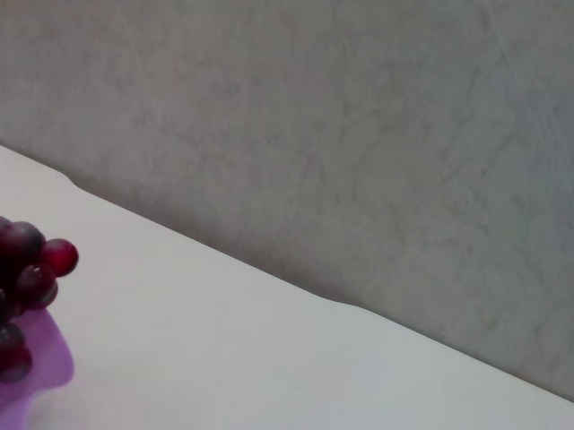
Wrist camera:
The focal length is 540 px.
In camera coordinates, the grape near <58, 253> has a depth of 24 centimeters.
